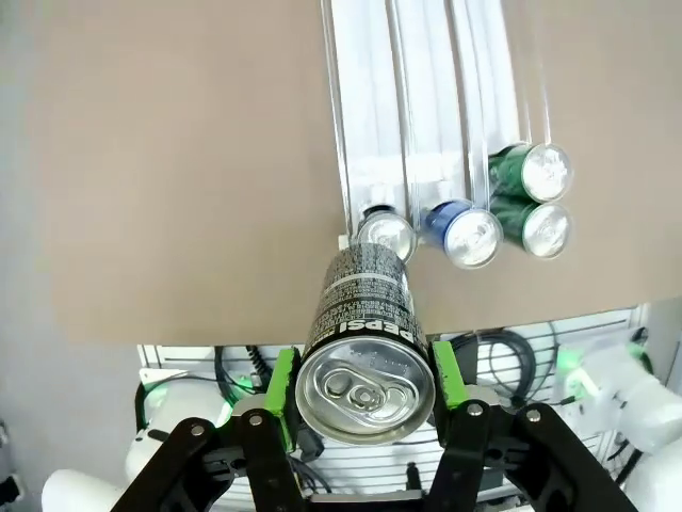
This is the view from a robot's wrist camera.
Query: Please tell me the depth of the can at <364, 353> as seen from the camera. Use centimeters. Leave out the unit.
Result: 12.7
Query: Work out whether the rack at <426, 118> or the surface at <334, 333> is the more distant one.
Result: rack at <426, 118>
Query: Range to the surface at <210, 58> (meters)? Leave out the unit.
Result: 0.420
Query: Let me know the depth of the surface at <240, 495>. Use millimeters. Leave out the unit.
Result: 724
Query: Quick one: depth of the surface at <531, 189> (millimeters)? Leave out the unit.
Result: 307
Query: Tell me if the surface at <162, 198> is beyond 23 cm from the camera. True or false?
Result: true
